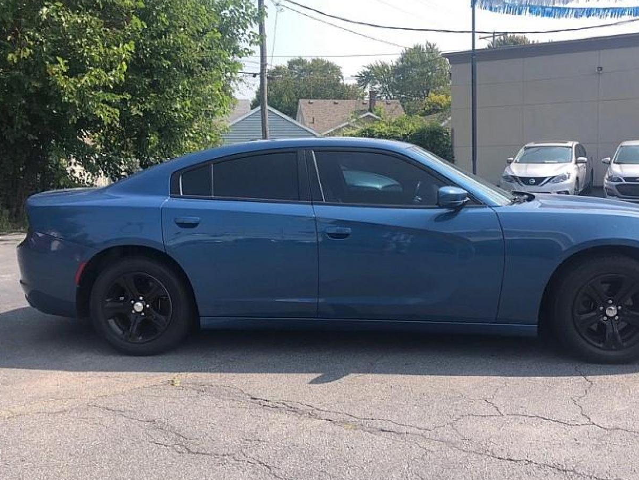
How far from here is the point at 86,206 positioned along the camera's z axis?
4601 mm

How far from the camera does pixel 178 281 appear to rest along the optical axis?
4504mm

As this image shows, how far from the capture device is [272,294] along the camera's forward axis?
4407 mm

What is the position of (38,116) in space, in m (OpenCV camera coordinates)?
(-5.10, -2.24, 11.30)

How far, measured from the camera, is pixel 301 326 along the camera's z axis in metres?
4.48

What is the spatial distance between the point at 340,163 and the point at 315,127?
4516cm

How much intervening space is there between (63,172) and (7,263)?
3.82 metres

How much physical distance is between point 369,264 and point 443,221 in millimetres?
587

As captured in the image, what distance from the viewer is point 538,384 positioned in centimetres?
388

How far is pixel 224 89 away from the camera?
1447cm

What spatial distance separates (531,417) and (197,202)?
8.83 ft

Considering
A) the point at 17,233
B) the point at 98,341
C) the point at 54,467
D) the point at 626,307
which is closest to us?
the point at 54,467

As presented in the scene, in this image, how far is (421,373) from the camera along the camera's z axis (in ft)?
13.6

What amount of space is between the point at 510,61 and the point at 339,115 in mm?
29827

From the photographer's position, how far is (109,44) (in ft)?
34.8

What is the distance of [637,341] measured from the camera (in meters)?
4.09

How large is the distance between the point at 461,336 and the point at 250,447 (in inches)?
87.1

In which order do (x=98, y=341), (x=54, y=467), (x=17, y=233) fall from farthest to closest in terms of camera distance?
(x=17, y=233), (x=98, y=341), (x=54, y=467)

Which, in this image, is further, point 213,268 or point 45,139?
point 45,139

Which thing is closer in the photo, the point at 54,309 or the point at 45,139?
the point at 54,309

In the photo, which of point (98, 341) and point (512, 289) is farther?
point (98, 341)

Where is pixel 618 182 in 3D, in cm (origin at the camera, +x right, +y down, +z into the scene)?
(691, -133, 1390)

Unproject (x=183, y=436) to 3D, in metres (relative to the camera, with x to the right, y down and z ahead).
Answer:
(-0.74, 1.07, 3.38)
